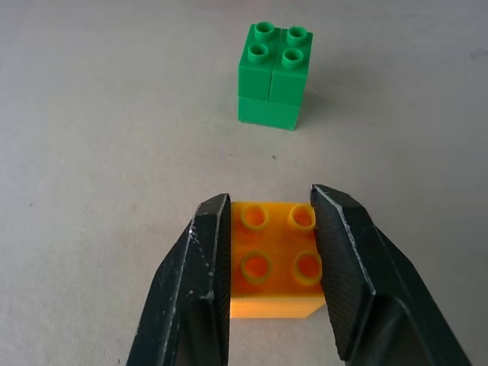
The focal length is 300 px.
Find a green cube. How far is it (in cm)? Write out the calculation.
Location: (260, 51)
Edges: (251, 98), (264, 22)
Apparent span = sqrt((264 - 251)**2 + (98 - 22)**2) = 77 px
Actual span ~ 3.6 cm
Depth = focal length * actual span / apparent span = 300 * 3.6 / 77 = 14.0 cm
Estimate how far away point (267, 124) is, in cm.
15.5
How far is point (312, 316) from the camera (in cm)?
10.4
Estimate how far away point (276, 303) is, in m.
0.091
